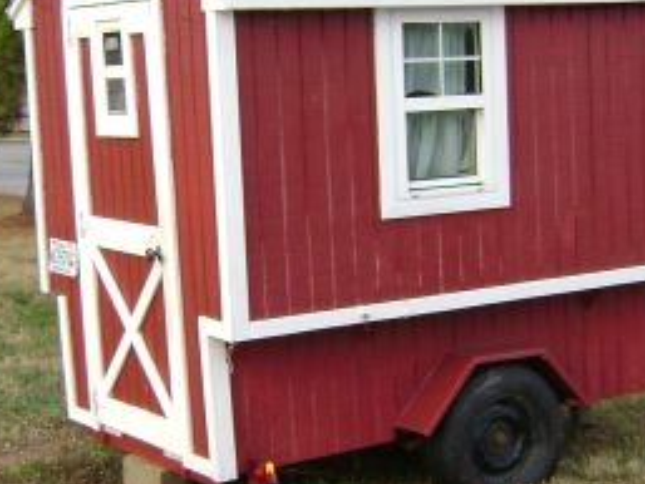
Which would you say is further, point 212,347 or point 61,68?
point 61,68

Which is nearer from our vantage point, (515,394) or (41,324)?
(515,394)

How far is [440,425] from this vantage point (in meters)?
7.00

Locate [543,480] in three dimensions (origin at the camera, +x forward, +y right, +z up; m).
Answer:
(7.33, 1.06, -1.14)

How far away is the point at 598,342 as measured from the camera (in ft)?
25.1

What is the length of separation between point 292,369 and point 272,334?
333 mm

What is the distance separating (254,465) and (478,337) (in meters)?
1.28

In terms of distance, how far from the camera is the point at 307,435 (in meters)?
6.78

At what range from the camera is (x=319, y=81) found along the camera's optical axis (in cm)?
657

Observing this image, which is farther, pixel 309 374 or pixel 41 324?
pixel 41 324

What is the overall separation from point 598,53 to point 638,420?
7.76ft

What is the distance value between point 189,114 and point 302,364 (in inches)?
47.0

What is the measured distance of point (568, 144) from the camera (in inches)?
287

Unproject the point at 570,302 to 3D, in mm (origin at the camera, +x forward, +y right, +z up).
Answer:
(7518, 1222, -296)

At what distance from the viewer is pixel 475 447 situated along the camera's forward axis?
7128 millimetres

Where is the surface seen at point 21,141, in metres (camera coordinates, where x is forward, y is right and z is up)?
(56.63, -10.91, 3.64)

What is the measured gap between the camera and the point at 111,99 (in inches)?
287

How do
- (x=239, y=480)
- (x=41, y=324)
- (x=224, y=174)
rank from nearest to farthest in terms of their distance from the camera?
1. (x=224, y=174)
2. (x=239, y=480)
3. (x=41, y=324)

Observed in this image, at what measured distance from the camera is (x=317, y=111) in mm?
6574

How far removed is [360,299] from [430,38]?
1.23m

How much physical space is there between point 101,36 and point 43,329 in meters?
5.60

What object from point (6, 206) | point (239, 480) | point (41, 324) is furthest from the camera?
point (6, 206)

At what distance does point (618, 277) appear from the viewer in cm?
749
